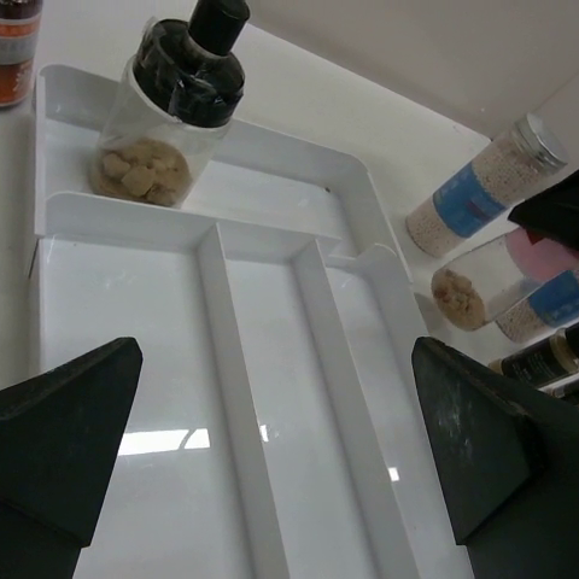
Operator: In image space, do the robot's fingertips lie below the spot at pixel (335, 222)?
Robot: yes
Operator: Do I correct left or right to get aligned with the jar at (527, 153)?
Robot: right
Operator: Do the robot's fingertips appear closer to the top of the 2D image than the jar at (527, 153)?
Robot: no
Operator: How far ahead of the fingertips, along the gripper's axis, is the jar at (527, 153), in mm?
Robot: about 263 mm
